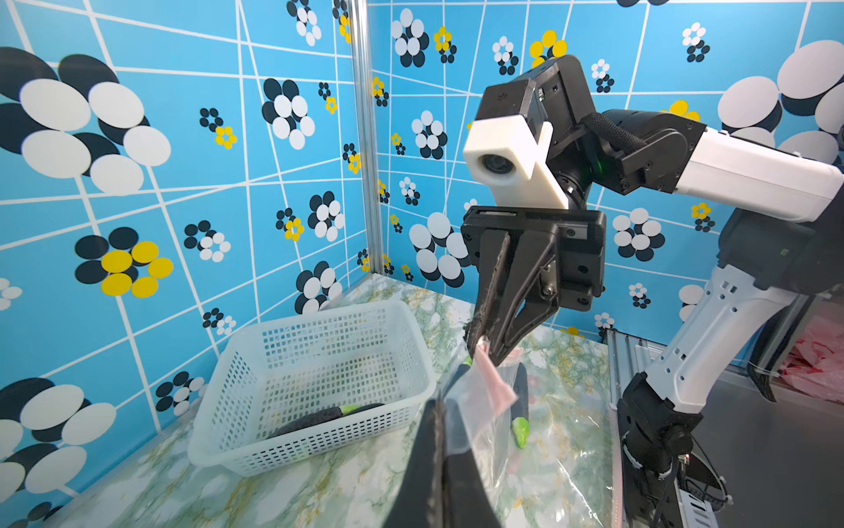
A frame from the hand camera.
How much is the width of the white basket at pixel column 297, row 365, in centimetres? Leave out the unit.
25.7
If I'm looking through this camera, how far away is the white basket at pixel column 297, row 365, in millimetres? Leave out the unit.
638
